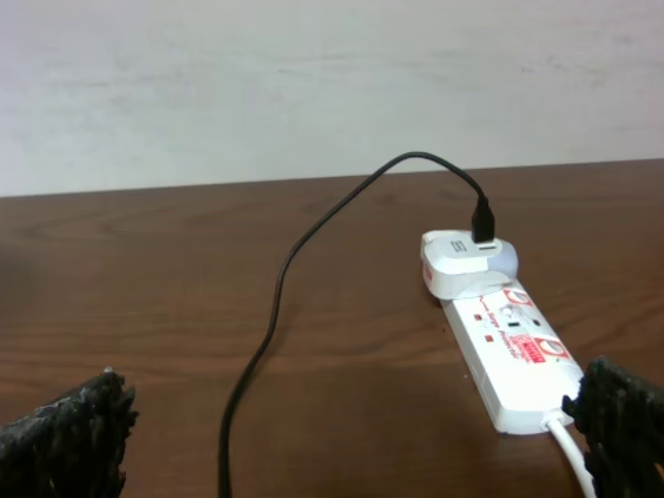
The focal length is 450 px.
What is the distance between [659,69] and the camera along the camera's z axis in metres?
0.570

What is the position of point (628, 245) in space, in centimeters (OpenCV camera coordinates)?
(30.1, -0.3, 44.6)

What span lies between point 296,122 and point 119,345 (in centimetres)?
35.3

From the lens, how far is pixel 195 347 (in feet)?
1.153

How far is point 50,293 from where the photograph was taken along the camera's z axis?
1.378ft

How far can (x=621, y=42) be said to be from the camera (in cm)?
55.1

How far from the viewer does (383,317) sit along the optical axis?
14.62 inches

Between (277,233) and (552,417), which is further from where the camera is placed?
(277,233)

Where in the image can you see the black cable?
[275,318]

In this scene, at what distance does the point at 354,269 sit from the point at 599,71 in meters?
0.431

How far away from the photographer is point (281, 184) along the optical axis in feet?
1.999

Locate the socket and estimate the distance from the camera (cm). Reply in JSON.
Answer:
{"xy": [509, 345], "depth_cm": 30.1}

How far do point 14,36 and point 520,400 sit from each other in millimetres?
633

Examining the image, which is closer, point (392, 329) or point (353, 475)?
point (353, 475)

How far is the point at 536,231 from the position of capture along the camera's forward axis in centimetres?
47.7

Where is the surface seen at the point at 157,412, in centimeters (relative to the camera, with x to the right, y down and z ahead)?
(-11.7, 10.9, 30.0)

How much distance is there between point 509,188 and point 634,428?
21.12 inches

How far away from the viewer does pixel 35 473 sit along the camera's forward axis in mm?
68
